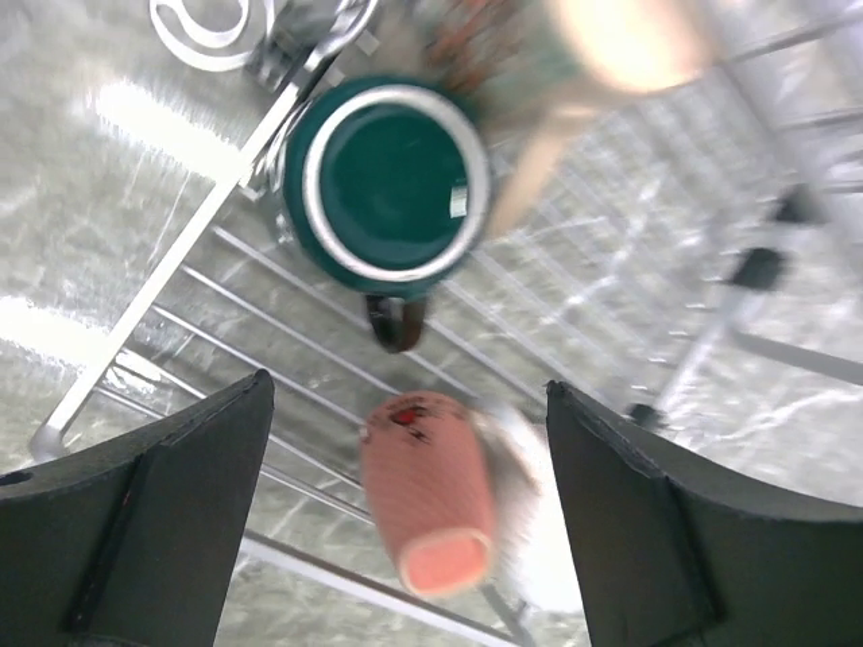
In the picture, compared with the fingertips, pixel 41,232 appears higher.
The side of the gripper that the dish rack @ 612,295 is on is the right.
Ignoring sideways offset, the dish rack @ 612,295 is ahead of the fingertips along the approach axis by 19.5 cm.
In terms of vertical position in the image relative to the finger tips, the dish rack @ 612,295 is further up.
